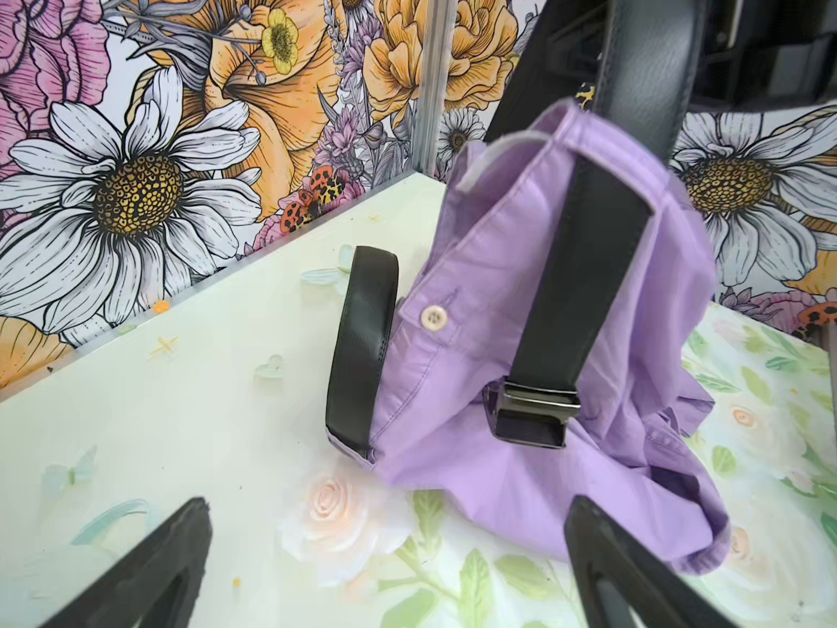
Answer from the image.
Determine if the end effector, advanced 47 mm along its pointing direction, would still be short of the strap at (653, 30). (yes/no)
Yes.
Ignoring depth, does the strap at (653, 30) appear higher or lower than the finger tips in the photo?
The strap at (653, 30) is higher in the photo.
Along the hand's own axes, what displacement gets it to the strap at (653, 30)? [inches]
Move the gripper 3.4 in to the right, 4.4 in up and 3.3 in forward.
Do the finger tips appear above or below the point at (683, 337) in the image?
In the image, the finger tips are below the point at (683, 337).
